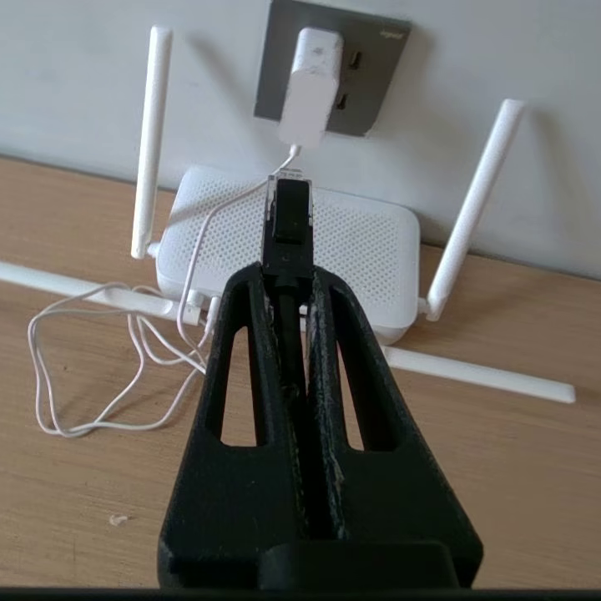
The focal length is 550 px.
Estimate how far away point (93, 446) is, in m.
0.359
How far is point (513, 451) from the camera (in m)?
0.384
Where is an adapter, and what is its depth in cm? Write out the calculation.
Pixel: (313, 83)
Edges: (287, 85), (335, 96)
Size in the image = sqrt((335 - 287)**2 + (96 - 85)**2) = 49 px
Actual size ~ 2.8 cm
Depth = focal length * actual size / size in the image = 550 * 2.8 / 49 = 31.4 cm
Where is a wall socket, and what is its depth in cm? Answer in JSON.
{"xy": [365, 75], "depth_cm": 34.0}
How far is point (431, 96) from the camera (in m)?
0.350
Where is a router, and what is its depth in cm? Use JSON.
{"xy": [365, 242], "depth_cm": 41.7}
